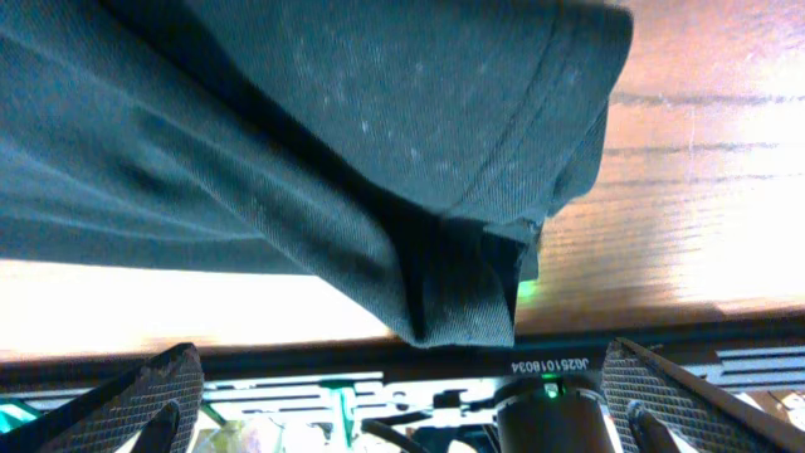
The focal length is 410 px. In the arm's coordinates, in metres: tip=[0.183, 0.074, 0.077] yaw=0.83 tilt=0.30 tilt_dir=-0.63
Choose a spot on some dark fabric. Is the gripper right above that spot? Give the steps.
Dark fabric: at (350, 142)
Going straight down, the gripper lands at: (393, 206)
Error right in the image ≈ -0.013 m
Error up in the image ≈ 0.026 m
Image right, in the arm's axes = (cos(yaw), sin(yaw)) = (cos(0.83), sin(0.83)) = (0.675, 0.738)
Image up, in the arm's axes = (-sin(yaw), cos(yaw)) = (-0.738, 0.675)
Move = error right × image right + error up × image up = -0.013 × (0.675, 0.738) + 0.026 × (-0.738, 0.675) = (-0.028, 0.008) m
New position = tip + move = (0.183, 0.074) + (-0.028, 0.008) = (0.155, 0.082) m
Length of the move = √((-0.028)² + 0.008²) = 0.029 m
Lined up (within 0.02 m)? 0.029 ≥ 0.02, so no
